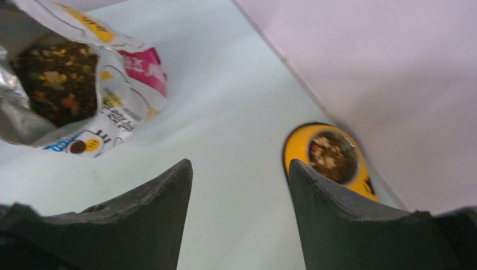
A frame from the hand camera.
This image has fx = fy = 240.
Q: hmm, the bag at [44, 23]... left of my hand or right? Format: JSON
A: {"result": "left"}
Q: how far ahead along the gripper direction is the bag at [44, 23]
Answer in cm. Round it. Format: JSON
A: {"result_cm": 17}
